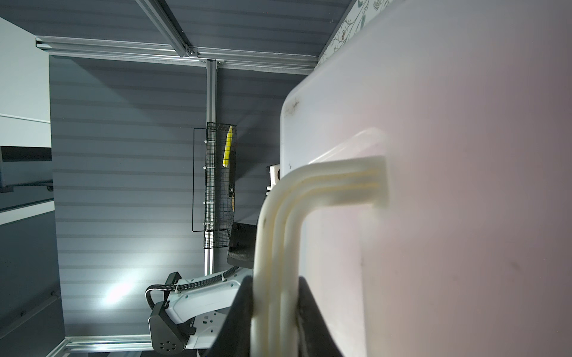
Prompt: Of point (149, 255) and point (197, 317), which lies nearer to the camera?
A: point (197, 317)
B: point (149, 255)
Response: A

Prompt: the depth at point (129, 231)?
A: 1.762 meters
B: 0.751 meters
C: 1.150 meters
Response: B

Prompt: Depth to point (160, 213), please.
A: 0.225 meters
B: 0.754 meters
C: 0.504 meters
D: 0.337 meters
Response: B

